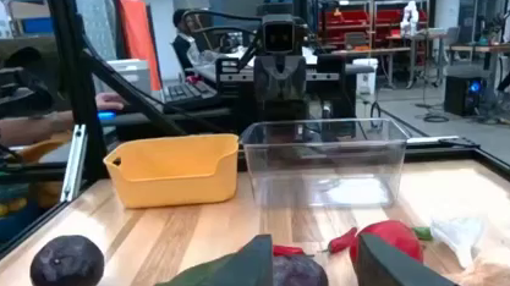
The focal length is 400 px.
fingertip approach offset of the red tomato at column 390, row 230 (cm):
23
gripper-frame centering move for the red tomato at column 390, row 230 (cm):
right: 9 and down: 11
